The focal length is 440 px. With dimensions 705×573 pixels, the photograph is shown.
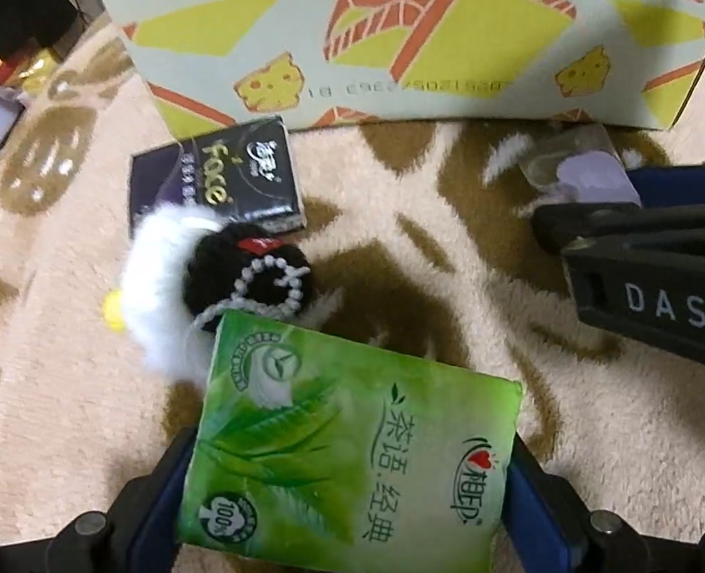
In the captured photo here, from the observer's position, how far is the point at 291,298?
0.11m

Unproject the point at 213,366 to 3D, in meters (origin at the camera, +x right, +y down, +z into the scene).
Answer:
(-0.029, 0.017, 0.089)

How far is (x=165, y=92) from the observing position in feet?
0.51

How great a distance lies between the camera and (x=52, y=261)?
0.603 feet

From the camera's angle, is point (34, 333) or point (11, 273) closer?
point (34, 333)

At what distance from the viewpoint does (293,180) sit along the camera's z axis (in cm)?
15.2

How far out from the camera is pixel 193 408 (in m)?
0.14

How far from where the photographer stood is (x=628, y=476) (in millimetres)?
121

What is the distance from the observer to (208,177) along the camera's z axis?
150mm

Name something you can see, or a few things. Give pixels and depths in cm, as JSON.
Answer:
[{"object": "cardboard box", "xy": [411, 1], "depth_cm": 12.6}, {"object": "dark tissue pack", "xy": [214, 183], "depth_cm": 14.9}, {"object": "green tissue pack", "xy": [353, 451], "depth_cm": 8.6}]

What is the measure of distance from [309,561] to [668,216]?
0.11 meters

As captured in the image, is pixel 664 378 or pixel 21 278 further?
pixel 21 278

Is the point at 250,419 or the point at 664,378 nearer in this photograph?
the point at 250,419

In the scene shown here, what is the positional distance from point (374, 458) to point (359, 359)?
2.1cm

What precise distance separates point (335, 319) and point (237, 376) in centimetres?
6.4

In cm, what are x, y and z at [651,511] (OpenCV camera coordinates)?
(10.6, 7.7, 11.4)

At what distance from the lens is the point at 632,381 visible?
5.31 inches
